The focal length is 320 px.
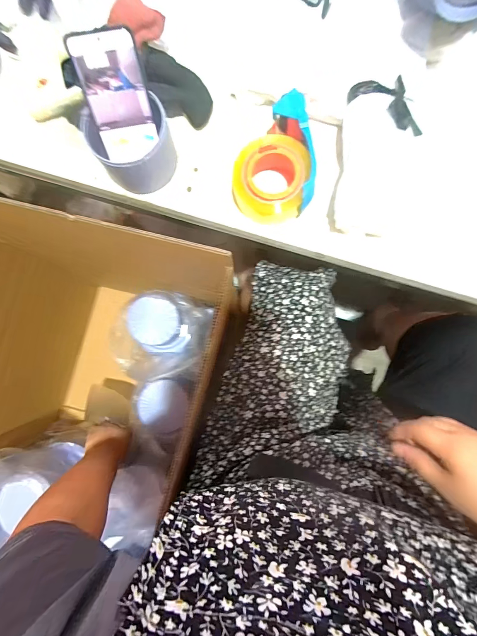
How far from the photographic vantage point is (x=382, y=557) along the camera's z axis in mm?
197

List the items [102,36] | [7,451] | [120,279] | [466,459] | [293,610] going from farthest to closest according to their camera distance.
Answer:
[120,279], [7,451], [102,36], [466,459], [293,610]

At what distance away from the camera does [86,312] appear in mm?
1005

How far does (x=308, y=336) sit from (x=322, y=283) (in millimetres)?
93

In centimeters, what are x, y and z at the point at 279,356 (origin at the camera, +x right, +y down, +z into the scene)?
(5.5, 5.2, 42.5)

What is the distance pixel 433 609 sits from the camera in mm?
171

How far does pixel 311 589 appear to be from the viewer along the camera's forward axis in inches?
7.30

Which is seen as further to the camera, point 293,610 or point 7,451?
point 7,451

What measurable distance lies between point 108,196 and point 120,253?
2.070 feet

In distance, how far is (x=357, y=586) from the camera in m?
0.188

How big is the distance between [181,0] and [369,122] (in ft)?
1.085

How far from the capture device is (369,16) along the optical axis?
1.448ft

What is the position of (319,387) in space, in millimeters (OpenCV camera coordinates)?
(111, 95, 434)

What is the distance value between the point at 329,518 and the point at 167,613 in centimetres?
11.8

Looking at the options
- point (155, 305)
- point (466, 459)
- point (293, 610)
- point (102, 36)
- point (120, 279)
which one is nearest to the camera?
point (293, 610)

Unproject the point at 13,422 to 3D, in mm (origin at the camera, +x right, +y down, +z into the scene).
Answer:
(-562, 261, 792)

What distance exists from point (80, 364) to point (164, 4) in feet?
3.374

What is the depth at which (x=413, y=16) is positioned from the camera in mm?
430

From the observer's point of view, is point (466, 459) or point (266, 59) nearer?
point (466, 459)

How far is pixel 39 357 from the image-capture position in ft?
2.701

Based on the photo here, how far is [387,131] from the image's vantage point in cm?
42.5

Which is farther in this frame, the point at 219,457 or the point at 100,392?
the point at 100,392

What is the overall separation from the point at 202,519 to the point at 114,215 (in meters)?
1.000
